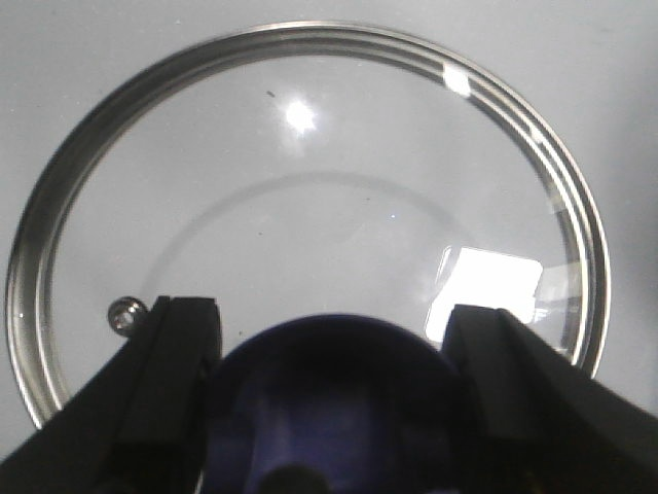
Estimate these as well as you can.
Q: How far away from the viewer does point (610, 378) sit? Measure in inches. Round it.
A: About 9 in from the camera.
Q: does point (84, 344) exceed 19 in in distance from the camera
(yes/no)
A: No.
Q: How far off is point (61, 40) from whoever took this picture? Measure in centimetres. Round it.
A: The depth is 20 cm.
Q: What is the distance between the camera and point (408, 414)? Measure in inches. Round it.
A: The depth is 4 in.
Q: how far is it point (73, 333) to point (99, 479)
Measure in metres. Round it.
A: Straight line: 0.18 m.
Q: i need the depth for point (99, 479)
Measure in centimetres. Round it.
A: Looks like 7 cm.
